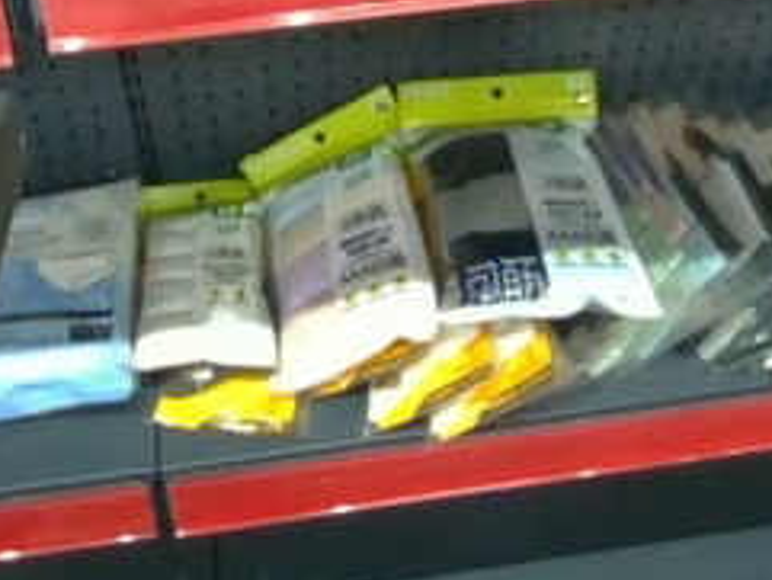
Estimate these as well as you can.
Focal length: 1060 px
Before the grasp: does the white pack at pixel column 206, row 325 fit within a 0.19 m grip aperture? Yep.
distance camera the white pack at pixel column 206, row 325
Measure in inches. 29.2
